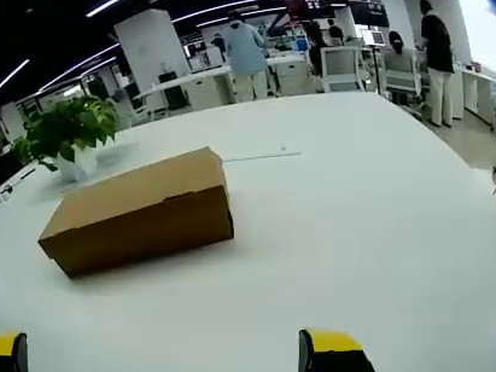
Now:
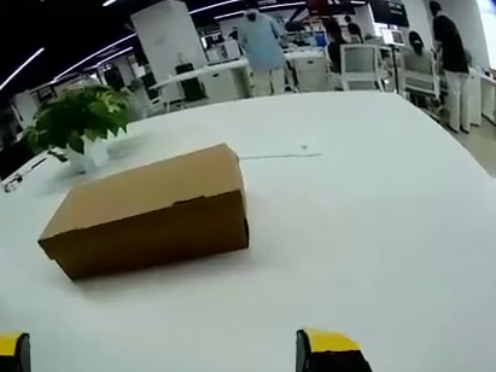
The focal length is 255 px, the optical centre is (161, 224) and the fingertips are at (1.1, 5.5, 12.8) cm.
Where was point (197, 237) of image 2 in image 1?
[185, 231]
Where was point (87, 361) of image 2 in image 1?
[88, 351]
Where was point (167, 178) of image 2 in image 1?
[156, 178]
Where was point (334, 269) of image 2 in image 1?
[314, 257]
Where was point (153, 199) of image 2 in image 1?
[144, 198]
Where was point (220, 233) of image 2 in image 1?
[205, 226]
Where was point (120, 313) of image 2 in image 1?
[117, 305]
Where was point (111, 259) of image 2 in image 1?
[107, 255]
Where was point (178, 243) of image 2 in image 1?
[168, 237]
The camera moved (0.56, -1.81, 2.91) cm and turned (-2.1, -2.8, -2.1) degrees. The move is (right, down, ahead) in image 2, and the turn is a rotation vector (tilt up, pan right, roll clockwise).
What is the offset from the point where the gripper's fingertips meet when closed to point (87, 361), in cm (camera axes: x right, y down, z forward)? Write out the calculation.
Match in image 1: (88, 351)
Lens distortion: too large to triangulate
Depth ≈ 26.2 cm
Right of the camera ≈ -8.8 cm
Down from the camera ≈ 16.3 cm
From the fingertips = (right, down, depth) − fingertips = (-8.8, 16.3, 26.2) − (1.1, 5.5, 12.8) = (-9.9, 10.8, 13.4) cm
Would the fingertips close on that exact spot? no
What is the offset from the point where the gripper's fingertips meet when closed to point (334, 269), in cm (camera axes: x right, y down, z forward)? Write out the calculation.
Match in image 1: (314, 257)
Lens distortion: too large to triangulate
Depth ≈ 23.9 cm
Right of the camera ≈ 19.8 cm
Down from the camera ≈ 5.2 cm
From the fingertips = (right, down, depth) − fingertips = (19.8, 5.2, 23.9) − (1.1, 5.5, 12.8) = (18.7, -0.3, 11.1) cm
Would the fingertips close on that exact spot? no
